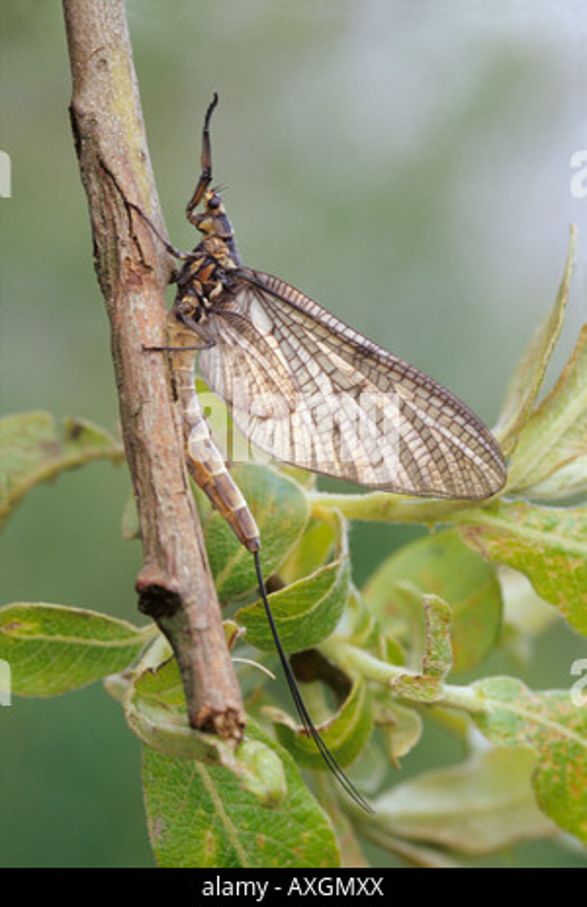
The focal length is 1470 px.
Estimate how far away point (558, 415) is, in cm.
8.1
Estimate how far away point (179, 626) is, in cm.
5.9
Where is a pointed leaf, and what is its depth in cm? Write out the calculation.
Position in the image: (533, 364)
Endpoints: (503, 452), (576, 231)
Span in pixels = sqrt((576 - 503)^2 + (452 - 231)^2) = 233 px
Actual span: about 1.3 cm
Depth = focal length * actual span / span in pixels = 1470 * 1.3 / 233 = 8.2 cm
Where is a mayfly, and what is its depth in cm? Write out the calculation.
Position in the image: (308, 393)
Endpoints: (132, 206), (366, 804)
Span in pixels = sqrt((366 - 132)^2 + (804 - 206)^2) = 642 px
Actual span: about 3.6 cm
Depth = focal length * actual span / span in pixels = 1470 * 3.6 / 642 = 8.2 cm
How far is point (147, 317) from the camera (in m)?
0.067
